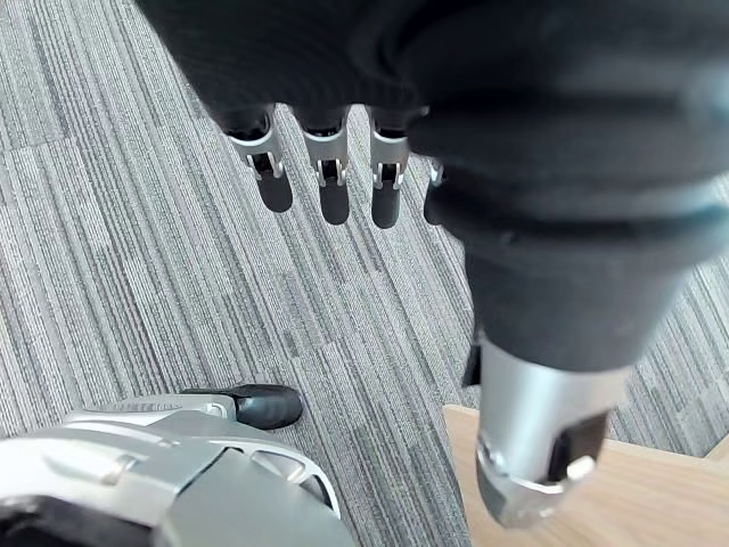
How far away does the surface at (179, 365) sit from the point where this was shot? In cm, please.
Around 52 cm.
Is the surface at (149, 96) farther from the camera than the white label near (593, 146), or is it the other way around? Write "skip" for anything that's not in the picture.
skip
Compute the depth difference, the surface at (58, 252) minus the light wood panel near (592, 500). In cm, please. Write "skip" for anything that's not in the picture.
Around 18 cm.
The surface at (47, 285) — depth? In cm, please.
Around 48 cm.
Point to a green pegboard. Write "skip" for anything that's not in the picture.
skip
